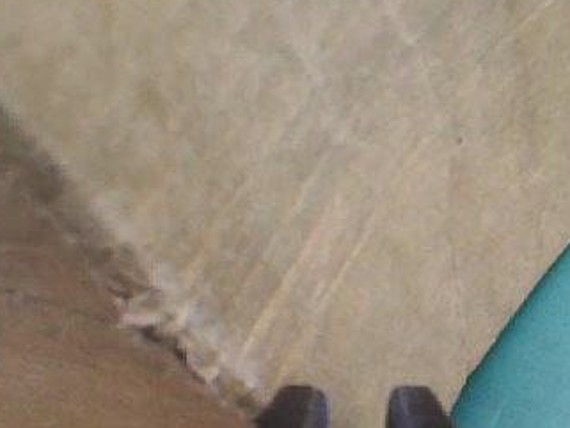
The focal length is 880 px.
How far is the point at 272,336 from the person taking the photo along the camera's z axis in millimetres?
125

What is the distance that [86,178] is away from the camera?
3.58 inches

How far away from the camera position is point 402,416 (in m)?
0.106

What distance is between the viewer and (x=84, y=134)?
89 millimetres

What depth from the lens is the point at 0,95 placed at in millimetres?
81

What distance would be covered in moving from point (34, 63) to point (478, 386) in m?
0.155

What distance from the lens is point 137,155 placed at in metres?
0.094

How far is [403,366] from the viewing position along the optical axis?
0.536ft

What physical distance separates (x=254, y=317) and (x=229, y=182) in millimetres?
22

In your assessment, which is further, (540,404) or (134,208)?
(540,404)

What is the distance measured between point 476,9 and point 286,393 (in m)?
0.066

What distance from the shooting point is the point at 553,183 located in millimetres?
190

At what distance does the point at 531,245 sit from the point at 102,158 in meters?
0.130

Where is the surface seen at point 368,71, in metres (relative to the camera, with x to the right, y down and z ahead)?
(0.011, -0.020, 0.120)

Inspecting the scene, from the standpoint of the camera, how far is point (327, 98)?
116mm

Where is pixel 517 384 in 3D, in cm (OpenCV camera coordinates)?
(5.5, 4.1, 20.6)

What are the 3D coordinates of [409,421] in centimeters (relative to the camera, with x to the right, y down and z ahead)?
(1.5, 2.5, 10.4)

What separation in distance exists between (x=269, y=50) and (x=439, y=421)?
0.049 metres
